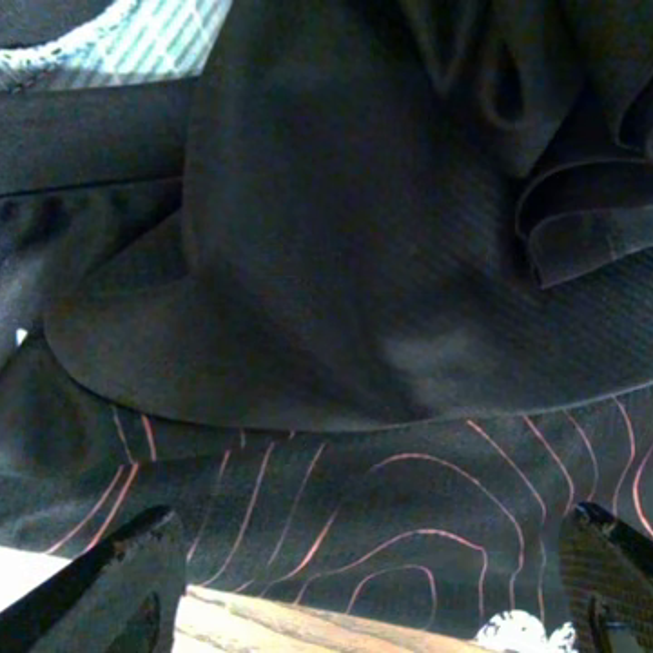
* **fingers to the black fabric at (448, 274) forward along the gripper's axis:** 0.036 m
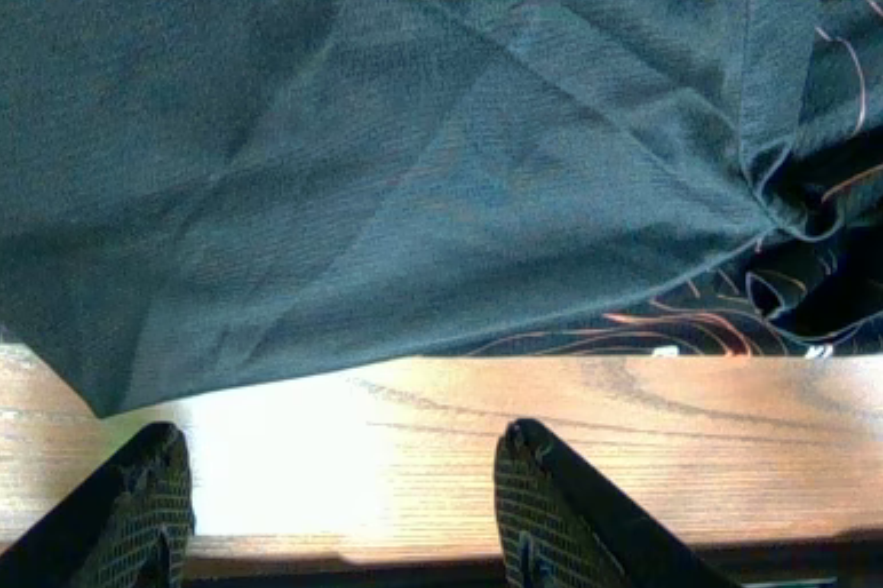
* **fingers to the black fabric at (392, 69) forward along the gripper's axis:** 0.069 m
